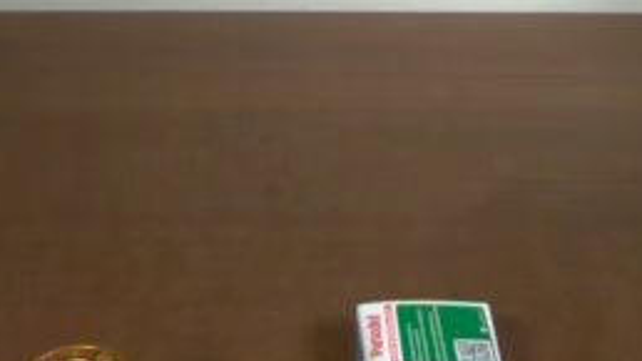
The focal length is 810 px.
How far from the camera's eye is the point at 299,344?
13.30 inches

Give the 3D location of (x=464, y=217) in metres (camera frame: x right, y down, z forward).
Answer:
(0.072, 0.018, 0.408)

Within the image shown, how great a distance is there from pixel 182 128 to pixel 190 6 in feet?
0.596

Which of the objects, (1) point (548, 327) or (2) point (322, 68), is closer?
(1) point (548, 327)

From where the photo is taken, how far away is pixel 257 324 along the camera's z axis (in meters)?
0.348

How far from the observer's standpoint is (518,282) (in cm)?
36.9

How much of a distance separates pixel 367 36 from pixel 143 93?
0.563 feet

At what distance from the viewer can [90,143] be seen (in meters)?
0.470

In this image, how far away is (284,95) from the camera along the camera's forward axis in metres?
0.514

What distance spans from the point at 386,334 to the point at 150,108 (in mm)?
260

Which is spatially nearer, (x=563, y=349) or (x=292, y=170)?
(x=563, y=349)

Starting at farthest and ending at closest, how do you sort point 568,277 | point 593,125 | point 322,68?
point 322,68, point 593,125, point 568,277

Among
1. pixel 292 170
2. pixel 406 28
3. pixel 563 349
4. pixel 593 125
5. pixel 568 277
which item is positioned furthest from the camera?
pixel 406 28

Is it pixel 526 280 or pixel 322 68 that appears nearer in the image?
pixel 526 280

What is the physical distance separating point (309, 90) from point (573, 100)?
16.8 cm

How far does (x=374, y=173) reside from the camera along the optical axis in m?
0.442

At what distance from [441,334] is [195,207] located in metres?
0.165

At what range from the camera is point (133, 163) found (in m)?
0.452

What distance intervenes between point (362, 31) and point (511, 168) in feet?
0.658

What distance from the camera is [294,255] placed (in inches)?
15.15

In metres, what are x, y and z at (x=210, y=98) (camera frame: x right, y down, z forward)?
(-0.070, -0.053, 0.515)

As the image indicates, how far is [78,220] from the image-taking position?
40.9cm

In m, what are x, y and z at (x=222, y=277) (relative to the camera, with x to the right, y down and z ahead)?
(-0.044, 0.044, 0.374)
